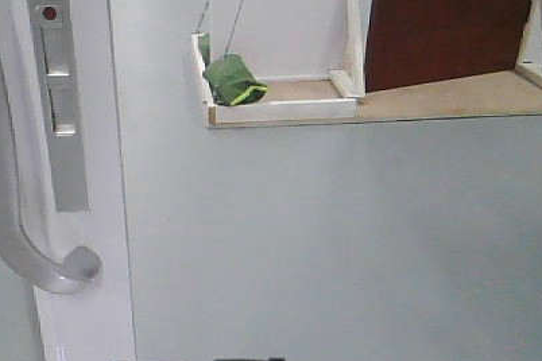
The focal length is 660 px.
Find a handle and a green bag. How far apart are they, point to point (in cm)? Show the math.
Handle: pixel (61, 278), depth ≈ 47.8 cm
Green bag: pixel (235, 86), depth ≈ 264.6 cm
Difference in the image plane ≈ 68.5 cm
Depth difference = 264.6 - 47.8 = 216.8 cm
Distance = √(difference in the image plane² + depth difference²) = √(68.5² + 216.8²) = 227.4 cm
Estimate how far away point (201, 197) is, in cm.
218.6
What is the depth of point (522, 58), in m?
3.149
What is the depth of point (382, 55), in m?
2.897
